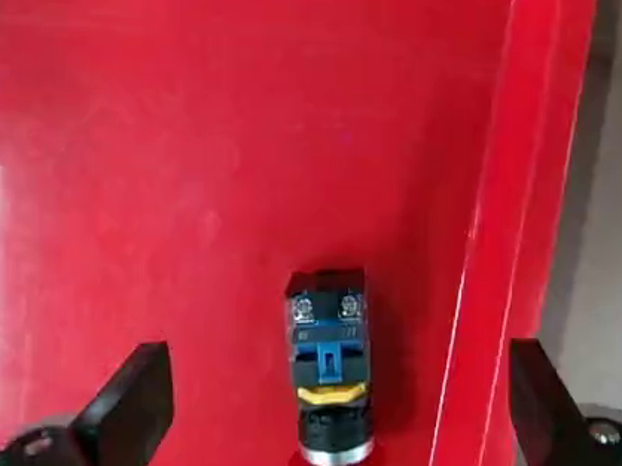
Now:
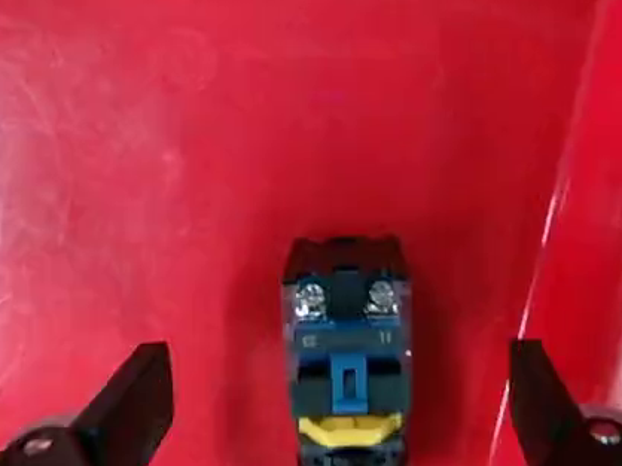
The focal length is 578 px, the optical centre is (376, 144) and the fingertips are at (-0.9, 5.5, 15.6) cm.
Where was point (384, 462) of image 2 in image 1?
[356, 419]
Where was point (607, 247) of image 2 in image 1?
[503, 257]
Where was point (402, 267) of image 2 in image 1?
[363, 285]
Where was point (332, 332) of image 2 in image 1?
[318, 329]
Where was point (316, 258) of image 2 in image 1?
[306, 282]
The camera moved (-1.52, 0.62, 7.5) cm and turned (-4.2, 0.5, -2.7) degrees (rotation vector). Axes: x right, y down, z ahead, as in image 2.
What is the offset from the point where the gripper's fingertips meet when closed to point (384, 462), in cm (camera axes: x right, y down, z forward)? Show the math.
Same point in image 1: (356, 419)
Lens distortion: small
Corrected for the turn = (356, 419) rotated by (4.2, -0.5, 2.7) degrees = (340, 368)
Parallax in y = 368 - 462 = -94 px
Pixels from centre = 368 - 144 = 224 px
Depth = (focal length * move down - pixels from centre * move ahead) / parallax = (578 * 0.62 - 224 * 7.5) / (-94) = (358.36 - 1680) / (-94) = -1321.64 / (-94) = 14.1 cm
Right of the camera = (x - centre x) * depth / focal length = (384 - 376) * 14.1 / 578 = 0.2 cm
Down from the camera = (y - centre y) * depth / focal length = (462 - 144) * 14.1 / 578 = 7.8 cm
From the fingertips = (right, down, depth) - fingertips = (0.2, 7.8, 14.1) - (-0.9, 5.5, 15.6) = (1.1, 2.3, -1.5) cm
Between the fingers? no
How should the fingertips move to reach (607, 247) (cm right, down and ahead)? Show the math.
Same point in image 1: (503, 257)
Lens distortion: small
Corrected for the turn = (503, 257) rotated by (4.2, -0.5, 2.7) degrees = (492, 219)
Parallax in x = 492 - 607 = -115 px
Pixels from centre = 492 - 376 = 116 px
Depth = (focal length * move right - pixels from centre * move ahead) / parallax = (578 * (-1.52) - 116 * 7.5) / (-115) = (-878.56 - 870) / (-115) = -1748.56 / (-115) = 15.2 cm
Right of the camera = (x - centre x) * depth / focal length = (607 - 376) * 15.2 / 578 = 6.1 cm
Down from the camera = (y - centre y) * depth / focal length = (247 - 144) * 15.2 / 578 = 2.7 cm
From the fingertips = (right, down, depth) - fingertips = (6.1, 2.7, 15.2) - (-0.9, 5.5, 15.6) = (7.0, -2.8, -0.4) cm
Between the fingers? no
